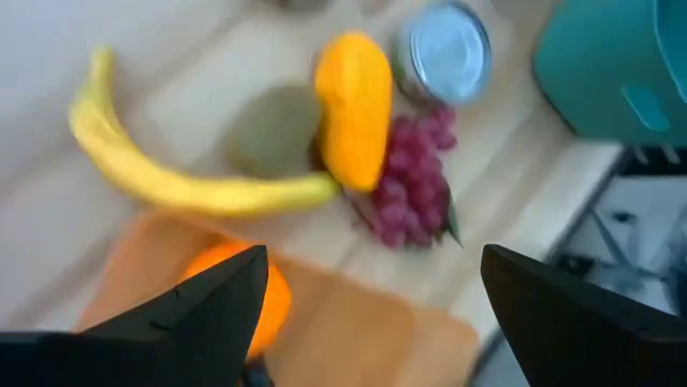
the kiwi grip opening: 6.7 cm
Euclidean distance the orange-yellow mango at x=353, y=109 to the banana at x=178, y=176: 11.8 cm
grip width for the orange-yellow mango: 4.9 cm
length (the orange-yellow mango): 10.8 cm
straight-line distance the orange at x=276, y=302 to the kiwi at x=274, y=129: 10.8 cm
